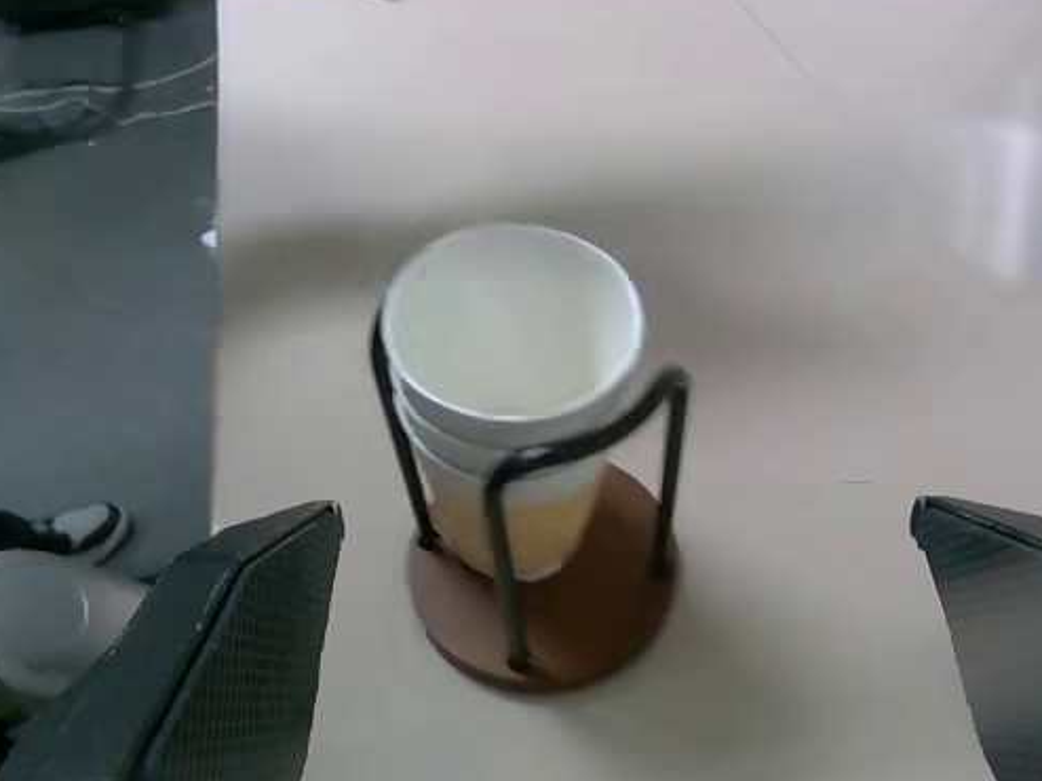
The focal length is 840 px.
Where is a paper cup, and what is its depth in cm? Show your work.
Pixel: (511, 324)
Opposite edges: (391, 364), (637, 302)
Size in the image = √((637 - 391)² + (364 - 302)²) = 254 px
Real size ≈ 6.9 cm
Distance from the camera = focal length · real size / size in the image = 840 · 6.9 / 254 = 22.8 cm
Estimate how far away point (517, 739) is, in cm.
28.5
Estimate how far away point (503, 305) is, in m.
0.248
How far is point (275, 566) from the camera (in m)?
0.081
